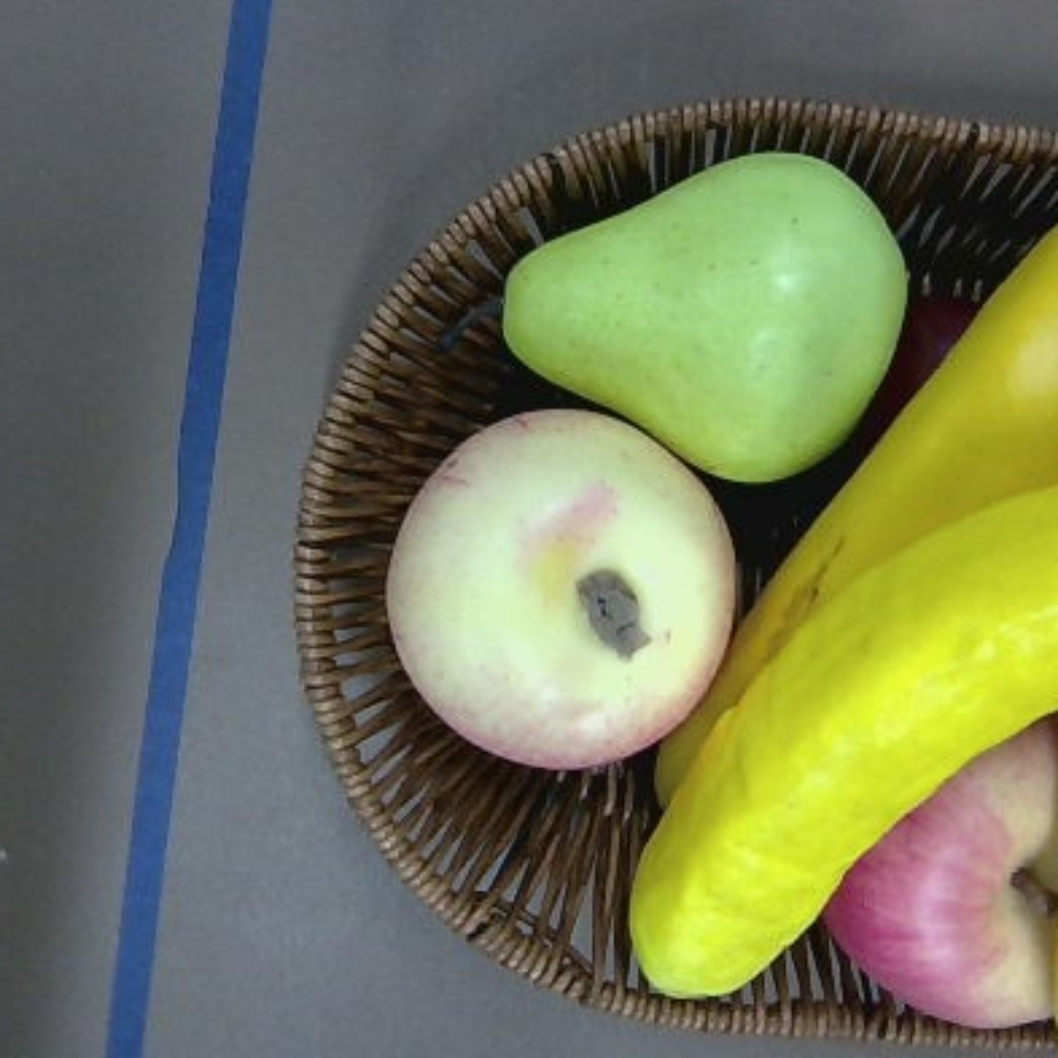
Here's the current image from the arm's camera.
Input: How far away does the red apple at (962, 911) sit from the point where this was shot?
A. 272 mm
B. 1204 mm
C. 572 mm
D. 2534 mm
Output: A
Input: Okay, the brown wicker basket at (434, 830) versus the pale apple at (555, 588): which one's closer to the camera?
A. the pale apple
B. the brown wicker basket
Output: A
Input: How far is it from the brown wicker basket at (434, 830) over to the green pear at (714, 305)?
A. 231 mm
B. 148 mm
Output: B
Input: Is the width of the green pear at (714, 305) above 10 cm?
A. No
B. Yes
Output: A
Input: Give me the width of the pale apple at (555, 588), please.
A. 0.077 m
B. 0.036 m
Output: A
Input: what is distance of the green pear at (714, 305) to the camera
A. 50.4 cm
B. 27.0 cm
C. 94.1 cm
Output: B
